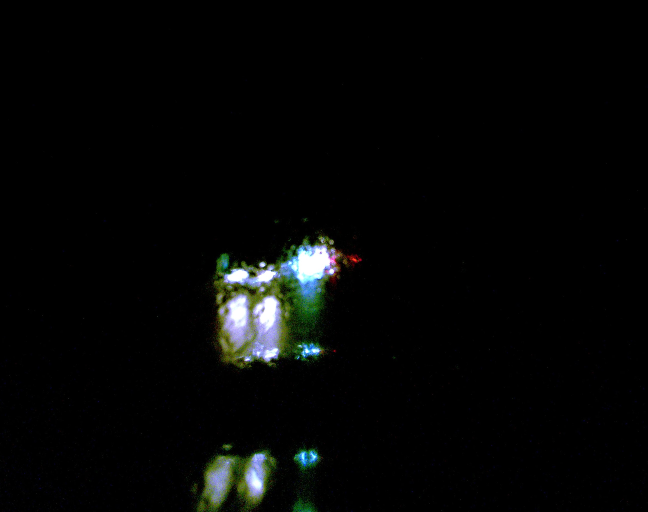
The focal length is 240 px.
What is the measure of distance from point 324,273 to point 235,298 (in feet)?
46.7

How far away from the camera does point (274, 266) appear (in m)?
12.0

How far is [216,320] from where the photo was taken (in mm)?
5820

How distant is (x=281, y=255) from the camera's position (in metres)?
12.0

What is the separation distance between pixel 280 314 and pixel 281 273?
5.89 metres

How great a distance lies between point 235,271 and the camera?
11661mm

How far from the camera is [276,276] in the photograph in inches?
475

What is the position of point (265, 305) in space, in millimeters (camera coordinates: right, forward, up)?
(-3031, 11687, -2410)

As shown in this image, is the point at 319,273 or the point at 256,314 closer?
the point at 256,314

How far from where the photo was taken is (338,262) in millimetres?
25393

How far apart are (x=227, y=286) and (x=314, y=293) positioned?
17.7 feet

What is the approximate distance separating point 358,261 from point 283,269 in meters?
39.5

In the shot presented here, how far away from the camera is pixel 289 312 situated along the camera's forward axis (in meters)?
6.80

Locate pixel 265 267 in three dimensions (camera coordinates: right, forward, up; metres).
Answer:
(-3.08, 11.86, -0.63)

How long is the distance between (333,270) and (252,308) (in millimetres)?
14201

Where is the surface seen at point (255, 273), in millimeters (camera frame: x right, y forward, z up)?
(-3540, 11766, -883)

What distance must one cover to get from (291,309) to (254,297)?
5306 mm

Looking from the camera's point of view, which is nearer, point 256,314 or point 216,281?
point 256,314

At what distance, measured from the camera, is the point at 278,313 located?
6586mm

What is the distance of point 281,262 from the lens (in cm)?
1217
